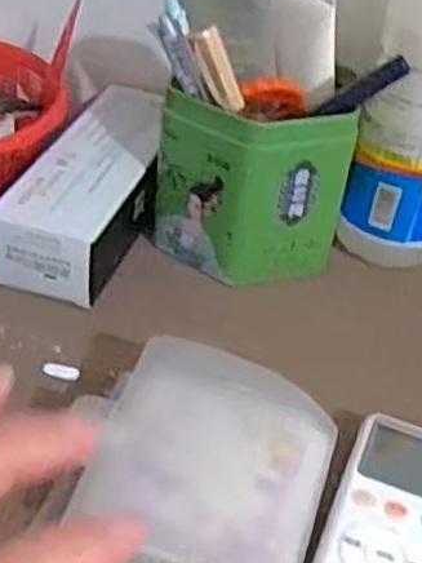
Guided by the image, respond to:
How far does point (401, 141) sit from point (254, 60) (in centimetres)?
8.6

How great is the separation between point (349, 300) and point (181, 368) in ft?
0.473

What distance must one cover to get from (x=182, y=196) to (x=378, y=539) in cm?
20.7

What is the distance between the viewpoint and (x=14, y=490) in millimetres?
181

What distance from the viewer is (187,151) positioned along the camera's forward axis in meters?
0.415

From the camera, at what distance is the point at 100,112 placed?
48.8cm

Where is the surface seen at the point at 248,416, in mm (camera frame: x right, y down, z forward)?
(15, 53, 320)

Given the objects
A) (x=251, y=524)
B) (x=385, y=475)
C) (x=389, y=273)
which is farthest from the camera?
(x=389, y=273)

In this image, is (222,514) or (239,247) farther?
(239,247)

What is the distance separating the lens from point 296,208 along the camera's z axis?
1.379ft

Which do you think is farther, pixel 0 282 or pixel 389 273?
pixel 389 273

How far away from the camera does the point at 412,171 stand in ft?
1.410

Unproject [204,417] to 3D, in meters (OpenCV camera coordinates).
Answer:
(-0.003, 0.053, 0.316)

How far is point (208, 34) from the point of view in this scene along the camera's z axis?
38.3 centimetres

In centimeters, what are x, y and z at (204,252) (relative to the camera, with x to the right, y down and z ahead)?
(-0.4, -1.5, 43.6)

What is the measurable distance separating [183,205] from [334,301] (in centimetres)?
9.5

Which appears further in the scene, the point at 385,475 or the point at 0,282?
the point at 0,282

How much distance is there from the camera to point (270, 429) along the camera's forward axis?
1.044 ft

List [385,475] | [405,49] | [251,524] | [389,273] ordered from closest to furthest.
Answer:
[251,524], [385,475], [405,49], [389,273]

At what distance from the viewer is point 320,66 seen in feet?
1.443

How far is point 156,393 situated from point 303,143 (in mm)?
153

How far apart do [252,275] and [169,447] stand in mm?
151

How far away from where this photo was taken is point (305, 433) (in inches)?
12.73
